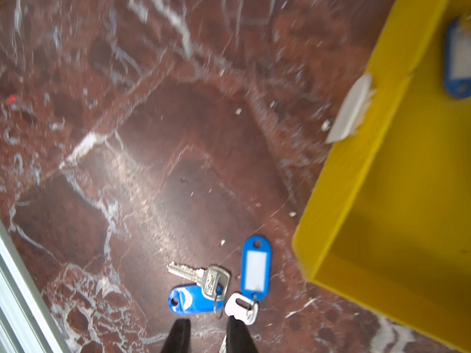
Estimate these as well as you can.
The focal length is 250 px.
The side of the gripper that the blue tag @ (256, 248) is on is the right.
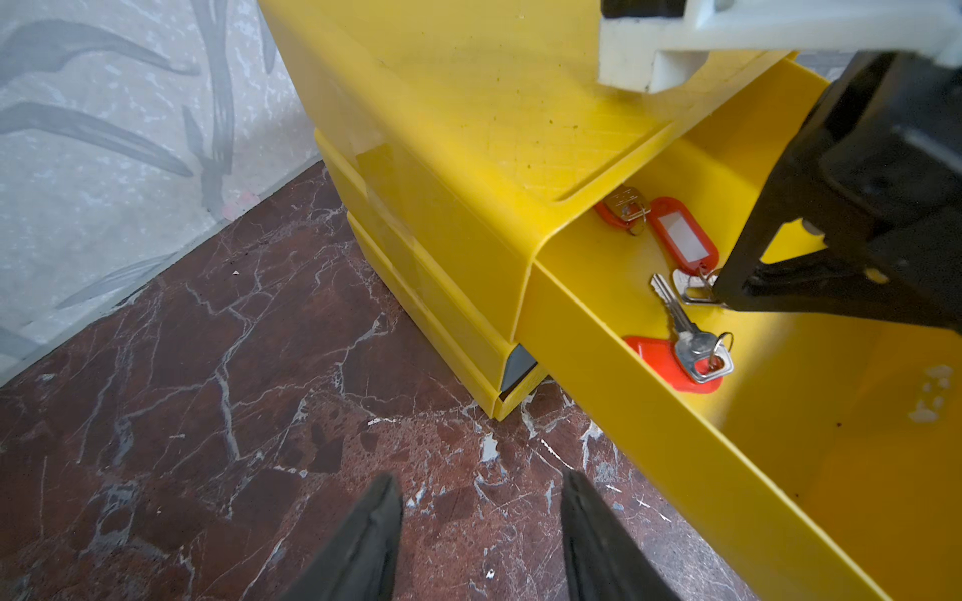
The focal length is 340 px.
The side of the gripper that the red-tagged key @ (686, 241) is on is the right.
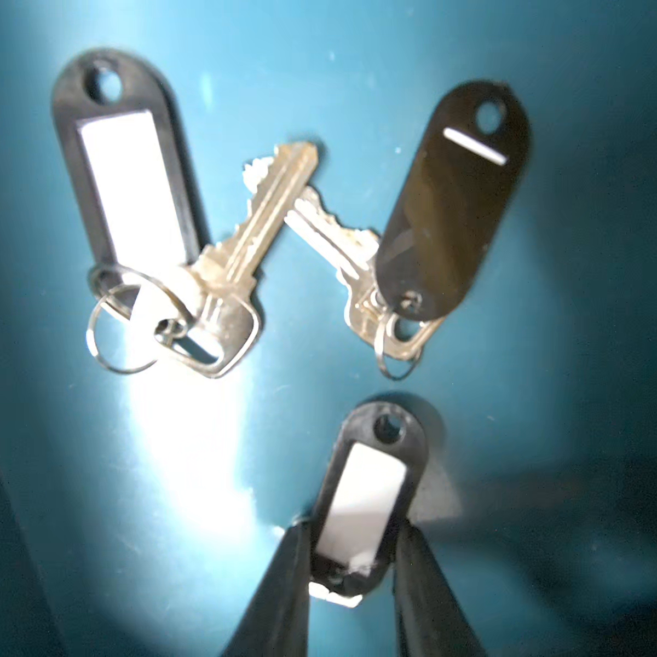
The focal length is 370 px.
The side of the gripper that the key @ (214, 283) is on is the left.
